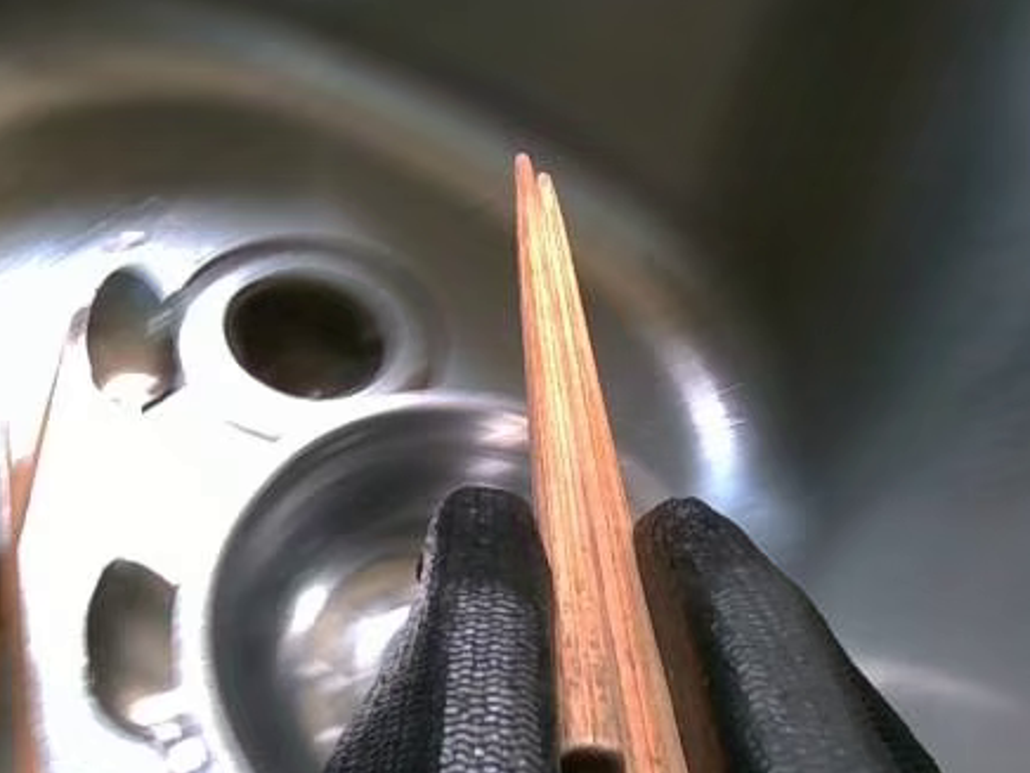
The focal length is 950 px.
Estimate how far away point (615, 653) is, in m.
0.079
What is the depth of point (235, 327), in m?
0.381
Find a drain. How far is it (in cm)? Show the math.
Position in the image: (305, 339)
Edge pixels: (231, 301), (377, 374)
Apparent size = √((377 − 231)² + (374 − 301)²) = 163 px
True size ≈ 6.7 cm
Distance from the camera = focal length × true size ÷ apparent size = 950 × 6.7 ÷ 163 = 39.0 cm
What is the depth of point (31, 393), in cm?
34.0
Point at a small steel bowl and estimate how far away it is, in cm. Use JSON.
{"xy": [296, 601], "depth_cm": 29.4}
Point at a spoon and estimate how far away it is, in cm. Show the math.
Position in the image: (128, 339)
Edge pixels: (88, 345), (168, 334)
Apparent size = √((168 − 88)² + (345 − 334)²) = 81 px
True size ≈ 2.9 cm
Distance from the camera = focal length × true size ÷ apparent size = 950 × 2.9 ÷ 81 = 34.0 cm
